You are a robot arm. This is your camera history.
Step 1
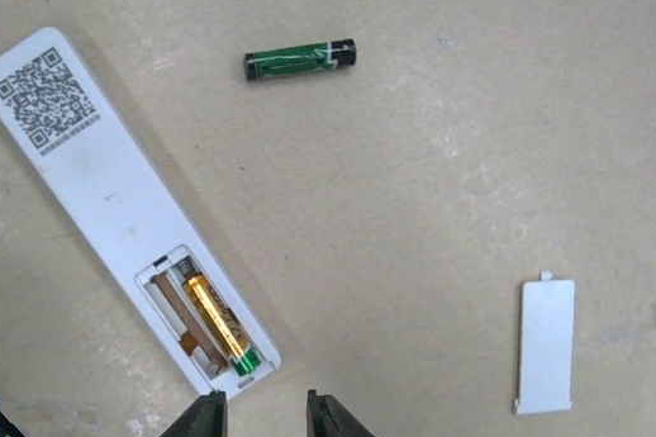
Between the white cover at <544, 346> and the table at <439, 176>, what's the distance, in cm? About 9.0 cm
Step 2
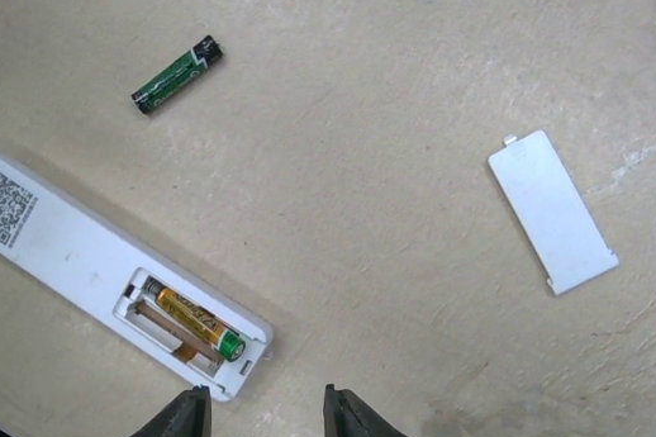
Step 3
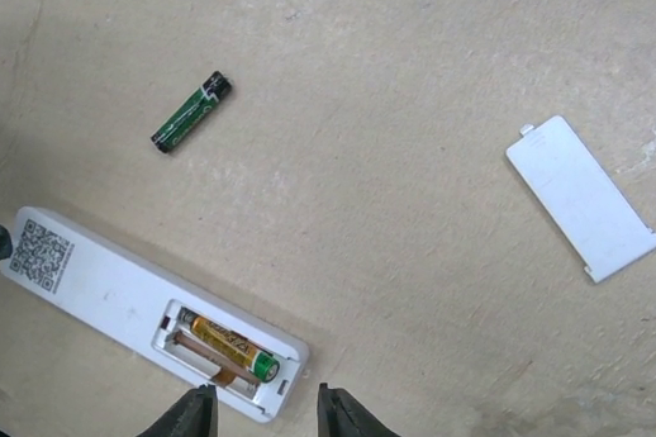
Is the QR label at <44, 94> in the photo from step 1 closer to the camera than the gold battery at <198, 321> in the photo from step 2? Yes
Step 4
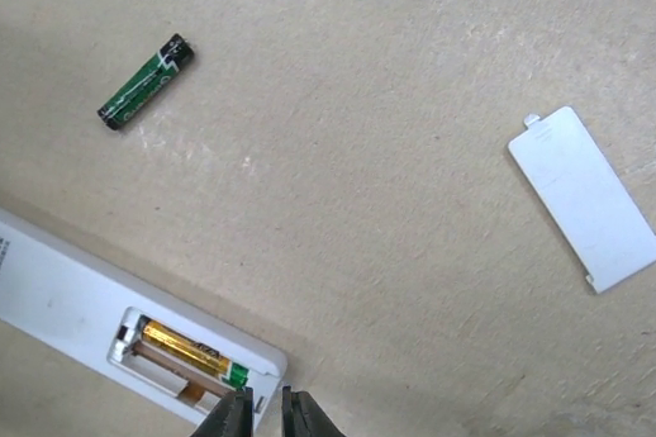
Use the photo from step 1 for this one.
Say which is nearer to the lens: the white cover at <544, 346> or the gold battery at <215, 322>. The gold battery
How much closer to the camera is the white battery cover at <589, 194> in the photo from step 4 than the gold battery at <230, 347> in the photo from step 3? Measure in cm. 3.9 cm
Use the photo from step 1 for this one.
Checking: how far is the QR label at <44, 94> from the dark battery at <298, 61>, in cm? About 9.2 cm
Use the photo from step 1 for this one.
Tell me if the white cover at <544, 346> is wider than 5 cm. No
